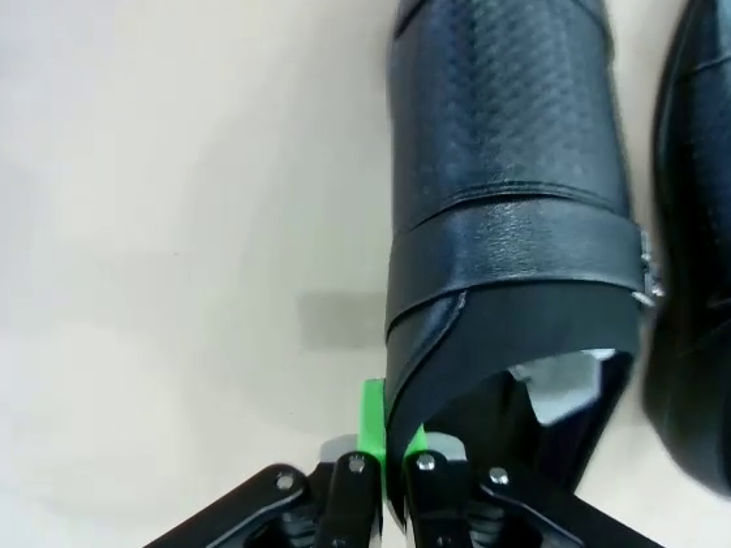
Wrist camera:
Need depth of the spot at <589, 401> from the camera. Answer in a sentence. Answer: Relative to the camera, the spot at <589, 401> sits at a depth of 4.9 in.
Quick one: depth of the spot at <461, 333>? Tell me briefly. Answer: The depth of the spot at <461, 333> is 4.0 in.
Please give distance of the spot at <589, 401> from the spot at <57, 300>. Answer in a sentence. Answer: From the spot at <589, 401> to the spot at <57, 300> it is 9.4 in.
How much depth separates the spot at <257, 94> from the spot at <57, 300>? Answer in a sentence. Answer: Behind the spot at <257, 94>, at a greater camera distance, sits the spot at <57, 300>, by 1.2 in.
